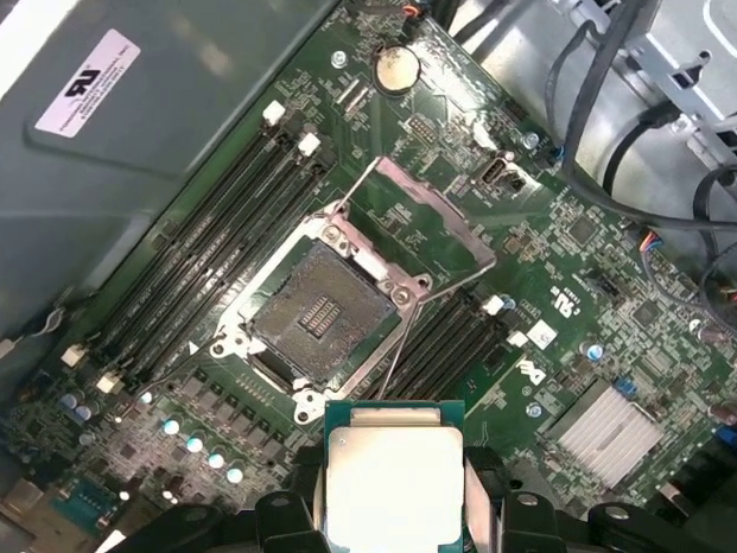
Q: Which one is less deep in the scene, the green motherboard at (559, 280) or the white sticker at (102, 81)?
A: The white sticker
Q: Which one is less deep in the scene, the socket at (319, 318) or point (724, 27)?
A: Point (724, 27)
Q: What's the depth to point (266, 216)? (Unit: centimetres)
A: 23.1 centimetres
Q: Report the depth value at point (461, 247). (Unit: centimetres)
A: 24.0 centimetres
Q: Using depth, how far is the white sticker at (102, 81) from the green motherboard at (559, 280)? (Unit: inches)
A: 8.5 inches
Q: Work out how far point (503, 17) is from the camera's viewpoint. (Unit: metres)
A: 0.240 metres
